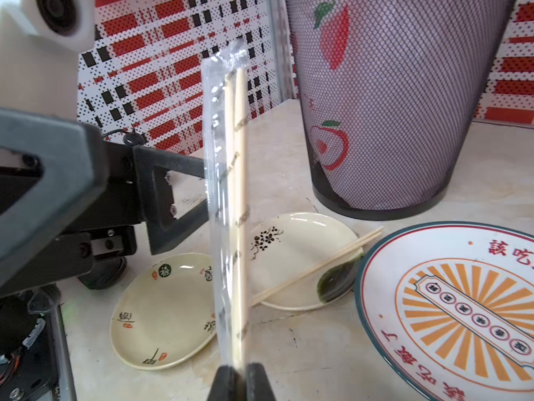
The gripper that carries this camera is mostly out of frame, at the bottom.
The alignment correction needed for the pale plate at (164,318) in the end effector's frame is 4 inches to the left and 6 inches down.
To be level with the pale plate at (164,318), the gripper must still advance 7 inches.
